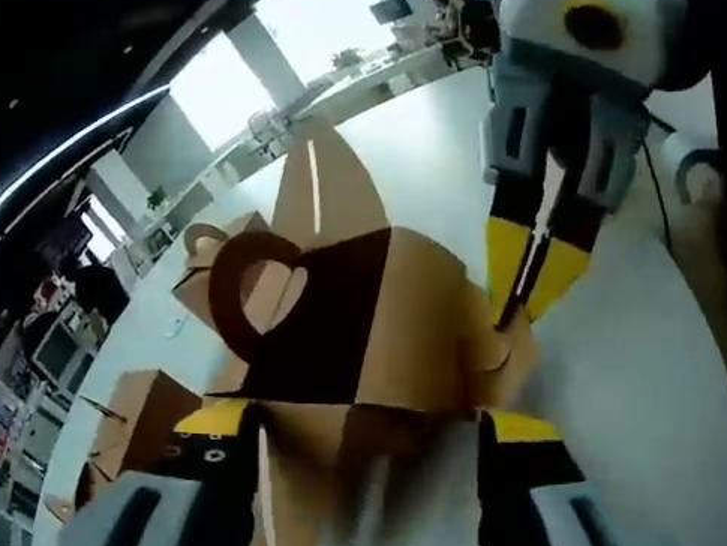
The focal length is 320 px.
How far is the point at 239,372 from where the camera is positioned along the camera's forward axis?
5.11 inches

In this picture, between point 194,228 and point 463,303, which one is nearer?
point 463,303

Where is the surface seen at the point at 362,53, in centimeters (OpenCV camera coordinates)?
(-1.1, -217.5, 259.5)

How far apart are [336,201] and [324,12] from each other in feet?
15.070

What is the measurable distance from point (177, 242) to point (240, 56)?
161.90 inches

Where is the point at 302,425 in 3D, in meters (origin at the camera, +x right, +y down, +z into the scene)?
(-0.022, 0.056, 0.105)

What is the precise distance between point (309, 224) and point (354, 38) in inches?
177.26

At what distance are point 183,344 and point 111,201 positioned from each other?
19.791 ft

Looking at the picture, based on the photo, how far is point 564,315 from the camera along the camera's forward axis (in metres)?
0.160

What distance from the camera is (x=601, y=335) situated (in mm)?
137

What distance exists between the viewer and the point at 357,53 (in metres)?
2.549

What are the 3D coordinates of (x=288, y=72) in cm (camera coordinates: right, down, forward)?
(-106.7, -284.9, 377.2)

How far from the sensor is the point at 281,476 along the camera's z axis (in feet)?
0.337

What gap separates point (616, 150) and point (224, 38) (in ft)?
16.803

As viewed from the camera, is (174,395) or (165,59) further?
(165,59)

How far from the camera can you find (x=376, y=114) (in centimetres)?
75.2

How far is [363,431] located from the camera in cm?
10.1

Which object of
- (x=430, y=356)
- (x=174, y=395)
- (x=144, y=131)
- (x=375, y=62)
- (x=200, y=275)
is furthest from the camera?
(x=144, y=131)

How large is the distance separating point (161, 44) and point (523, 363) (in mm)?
4703

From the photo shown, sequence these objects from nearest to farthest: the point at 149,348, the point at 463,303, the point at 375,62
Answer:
the point at 463,303, the point at 149,348, the point at 375,62

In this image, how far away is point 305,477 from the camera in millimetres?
99

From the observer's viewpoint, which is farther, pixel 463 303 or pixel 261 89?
pixel 261 89

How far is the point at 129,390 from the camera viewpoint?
193 millimetres
